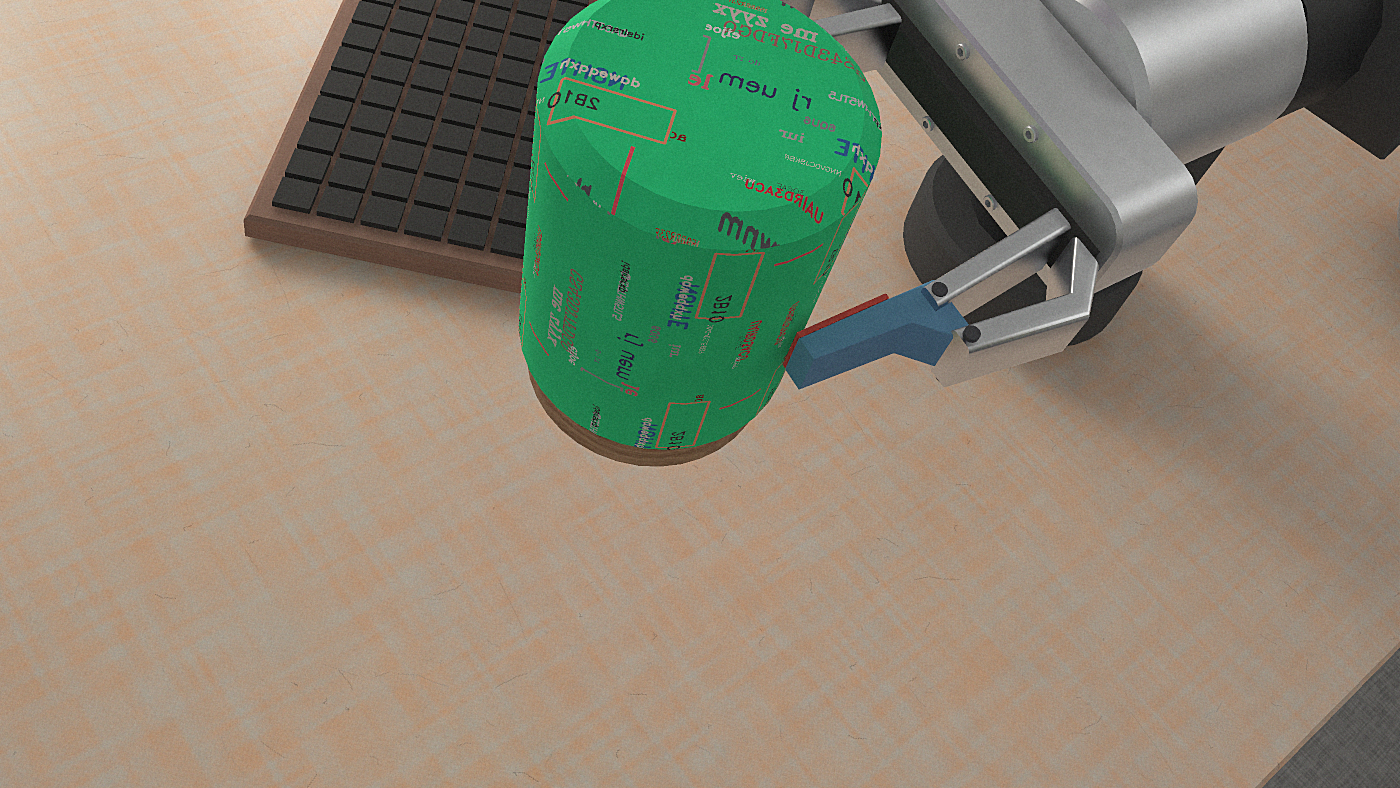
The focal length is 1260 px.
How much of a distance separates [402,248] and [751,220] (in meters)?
0.308

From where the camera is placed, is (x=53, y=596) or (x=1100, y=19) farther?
(x=53, y=596)

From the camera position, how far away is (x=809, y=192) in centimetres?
27.8

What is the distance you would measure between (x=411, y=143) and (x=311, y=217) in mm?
66

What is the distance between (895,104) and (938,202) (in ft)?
0.395

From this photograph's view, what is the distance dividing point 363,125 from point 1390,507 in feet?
1.692

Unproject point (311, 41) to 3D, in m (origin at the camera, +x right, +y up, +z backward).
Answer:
(-0.196, 0.178, -0.635)

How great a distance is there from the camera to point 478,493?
0.497 metres

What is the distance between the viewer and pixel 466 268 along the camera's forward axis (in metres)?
0.551

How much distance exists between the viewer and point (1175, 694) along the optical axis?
1.671 ft

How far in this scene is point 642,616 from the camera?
1.573 ft

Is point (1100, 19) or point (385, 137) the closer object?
point (1100, 19)

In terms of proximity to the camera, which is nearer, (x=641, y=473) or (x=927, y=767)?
(x=927, y=767)

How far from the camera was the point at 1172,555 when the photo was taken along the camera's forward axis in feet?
1.813

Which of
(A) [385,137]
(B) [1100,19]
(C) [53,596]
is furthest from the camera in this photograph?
(A) [385,137]

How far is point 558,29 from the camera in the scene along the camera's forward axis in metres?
0.656

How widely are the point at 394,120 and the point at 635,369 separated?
32.4cm

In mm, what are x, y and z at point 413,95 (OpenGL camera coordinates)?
(-137, 143, -602)

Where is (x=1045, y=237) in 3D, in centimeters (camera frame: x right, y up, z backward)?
(9.6, 4.4, -35.1)

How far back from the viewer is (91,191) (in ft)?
1.794

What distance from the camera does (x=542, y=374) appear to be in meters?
0.354

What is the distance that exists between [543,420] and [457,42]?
223 millimetres

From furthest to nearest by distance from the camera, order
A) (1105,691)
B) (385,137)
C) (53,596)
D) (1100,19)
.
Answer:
(385,137), (1105,691), (53,596), (1100,19)
